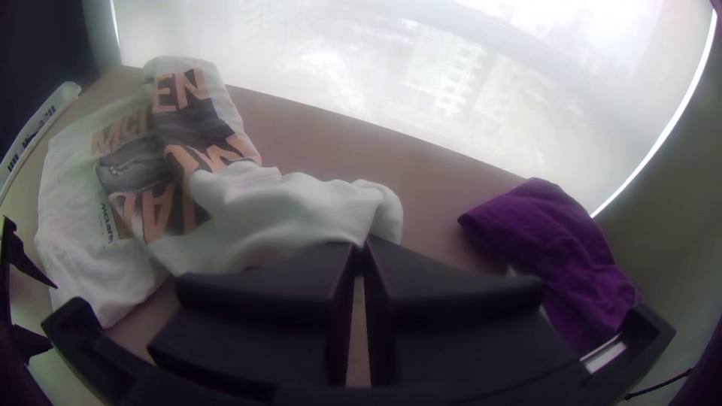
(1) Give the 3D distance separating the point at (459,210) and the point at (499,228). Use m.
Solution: Around 0.072 metres.
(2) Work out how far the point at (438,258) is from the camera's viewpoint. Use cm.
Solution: The camera is 26.8 centimetres from the point at (438,258).
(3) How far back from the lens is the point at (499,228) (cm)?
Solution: Depth: 25.0 centimetres.
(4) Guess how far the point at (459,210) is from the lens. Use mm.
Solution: 316 millimetres.
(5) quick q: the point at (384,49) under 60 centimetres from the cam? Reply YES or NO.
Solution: YES
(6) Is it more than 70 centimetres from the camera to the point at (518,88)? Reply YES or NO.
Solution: NO
